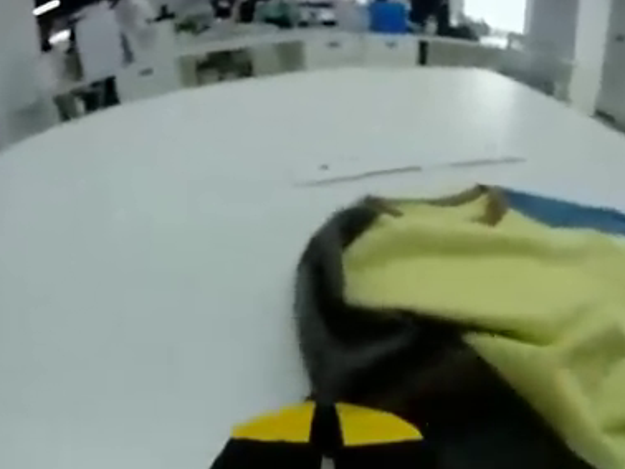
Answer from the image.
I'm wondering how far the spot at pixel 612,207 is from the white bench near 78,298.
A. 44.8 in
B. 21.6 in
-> B
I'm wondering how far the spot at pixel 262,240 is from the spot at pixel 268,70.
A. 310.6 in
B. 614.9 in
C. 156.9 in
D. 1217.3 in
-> C
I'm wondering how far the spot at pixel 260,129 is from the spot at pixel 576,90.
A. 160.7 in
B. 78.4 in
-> A
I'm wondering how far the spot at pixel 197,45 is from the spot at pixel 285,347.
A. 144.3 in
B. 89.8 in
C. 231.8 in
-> B
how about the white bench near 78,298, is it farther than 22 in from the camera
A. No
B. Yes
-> A
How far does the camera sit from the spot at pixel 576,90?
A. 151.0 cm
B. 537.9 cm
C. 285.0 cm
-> C
